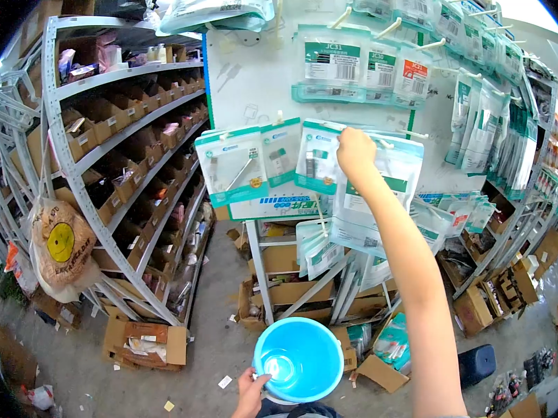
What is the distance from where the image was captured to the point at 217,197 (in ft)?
1.363

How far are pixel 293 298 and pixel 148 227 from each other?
2.886 feet

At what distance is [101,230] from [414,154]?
3.384ft

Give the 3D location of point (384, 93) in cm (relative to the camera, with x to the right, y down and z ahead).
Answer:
(20.4, -23.3, 34.2)

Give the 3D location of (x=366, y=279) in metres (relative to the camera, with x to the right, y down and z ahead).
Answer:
(0.241, 0.194, 0.536)

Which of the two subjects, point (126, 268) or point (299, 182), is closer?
point (299, 182)

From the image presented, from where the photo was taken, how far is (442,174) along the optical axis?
1.729ft

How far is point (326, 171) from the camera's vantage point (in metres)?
0.421

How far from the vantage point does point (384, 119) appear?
1.389ft

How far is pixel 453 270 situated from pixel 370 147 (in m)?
2.017

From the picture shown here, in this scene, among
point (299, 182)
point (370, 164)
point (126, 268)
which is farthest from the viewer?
point (126, 268)

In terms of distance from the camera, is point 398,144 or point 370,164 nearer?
point 370,164

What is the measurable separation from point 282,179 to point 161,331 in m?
1.422

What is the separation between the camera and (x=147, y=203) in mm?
1083

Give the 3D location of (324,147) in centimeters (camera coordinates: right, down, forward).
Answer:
(8.9, -12.3, 40.6)

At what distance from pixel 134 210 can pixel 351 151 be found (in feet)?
3.481

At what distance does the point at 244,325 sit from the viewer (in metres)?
1.440

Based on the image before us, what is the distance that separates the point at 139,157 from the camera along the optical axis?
98.3cm

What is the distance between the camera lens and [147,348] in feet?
3.571

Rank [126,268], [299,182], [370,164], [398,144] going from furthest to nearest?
[126,268], [299,182], [398,144], [370,164]

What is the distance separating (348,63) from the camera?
0.940 feet

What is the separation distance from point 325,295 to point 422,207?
2.321ft
